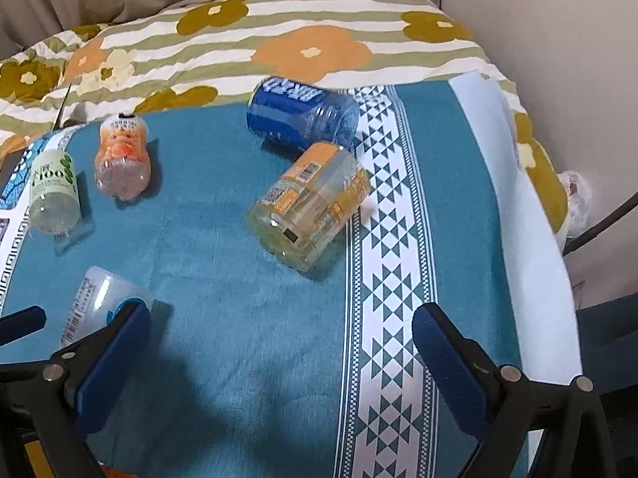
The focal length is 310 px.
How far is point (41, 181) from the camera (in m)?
0.261
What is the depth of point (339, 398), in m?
0.184
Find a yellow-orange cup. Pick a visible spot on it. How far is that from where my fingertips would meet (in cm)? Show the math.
Where the fingertips would meet: at (281, 303), depth ≈ 12.9 cm
Yellow-orange cup: at (309, 206), depth ≈ 20.0 cm
Forward = object depth - fingertip depth = 20.0 - 12.9 = 7.1 cm
Right of the fingertips ≈ 1.8 cm
Down from the fingertips ≈ -4.3 cm
Distance = √(forward² + right² + down²) = √(7.1² + 1.8² + (-4.3)²) = 8.5 cm
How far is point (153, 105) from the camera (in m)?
0.699
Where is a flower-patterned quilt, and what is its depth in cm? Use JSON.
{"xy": [303, 33], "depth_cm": 74.2}
